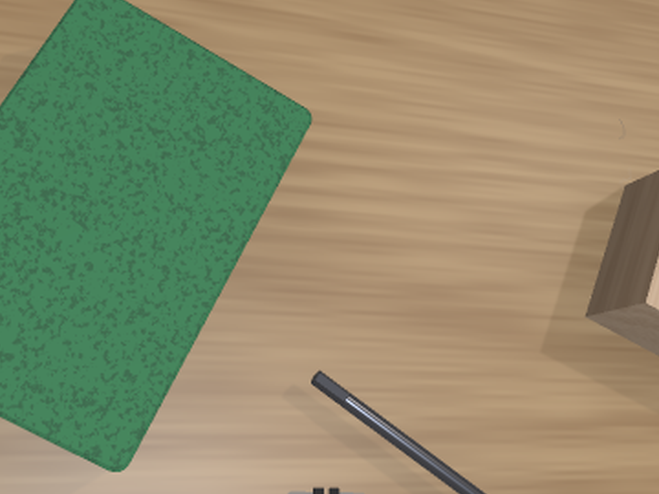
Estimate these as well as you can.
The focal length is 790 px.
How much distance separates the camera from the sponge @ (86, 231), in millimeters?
The sponge @ (86, 231) lies at roughly 178 millimeters from the camera.
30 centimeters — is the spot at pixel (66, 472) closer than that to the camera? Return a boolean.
true
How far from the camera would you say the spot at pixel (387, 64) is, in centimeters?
From where the picture was taken, the spot at pixel (387, 64) is about 24.4 centimeters away.
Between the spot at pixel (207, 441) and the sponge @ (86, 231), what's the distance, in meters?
The sponge @ (86, 231) lies at a distance from the spot at pixel (207, 441) of about 0.063 meters.
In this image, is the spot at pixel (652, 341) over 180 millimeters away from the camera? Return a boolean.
true
